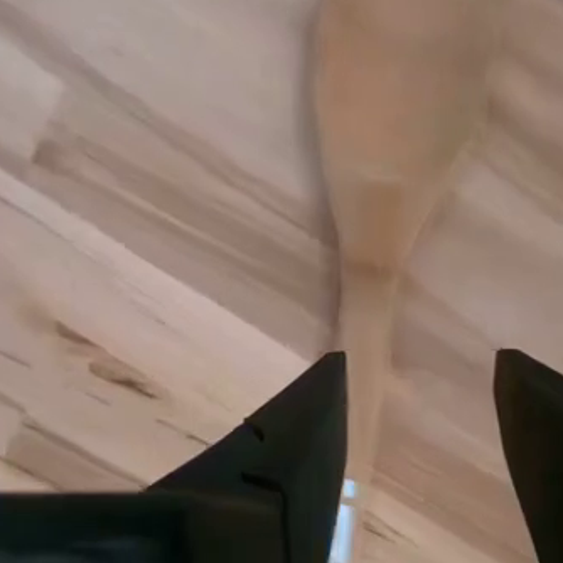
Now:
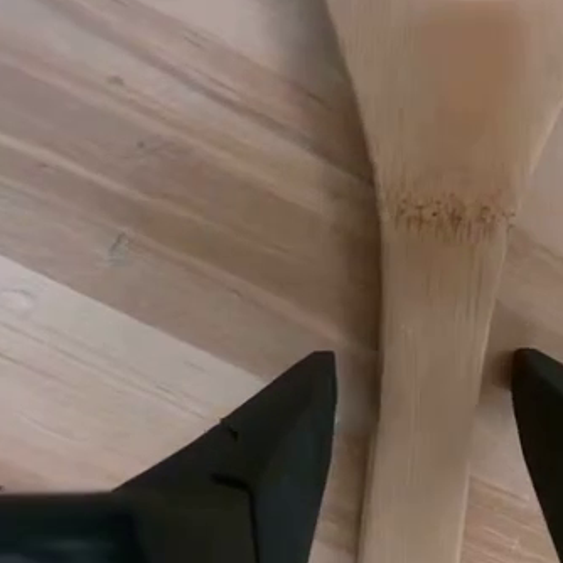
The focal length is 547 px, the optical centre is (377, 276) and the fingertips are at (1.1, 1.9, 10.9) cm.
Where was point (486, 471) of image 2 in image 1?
[399, 414]
